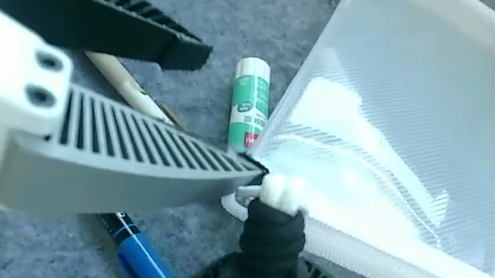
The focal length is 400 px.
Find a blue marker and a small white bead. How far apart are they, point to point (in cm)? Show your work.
Blue marker: at (139, 262), depth ≈ 16.9 cm
Small white bead: at (278, 192), depth ≈ 10.7 cm
Gap across the image ≈ 6.7 cm
Depth gap = 16.9 - 10.7 = 6.2 cm
Distance = √(gap across the image² + depth gap²) = √(6.7² + 6.2²) = 9.1 cm
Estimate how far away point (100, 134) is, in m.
0.09
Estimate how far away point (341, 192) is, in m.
0.20
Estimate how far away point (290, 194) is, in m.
0.11
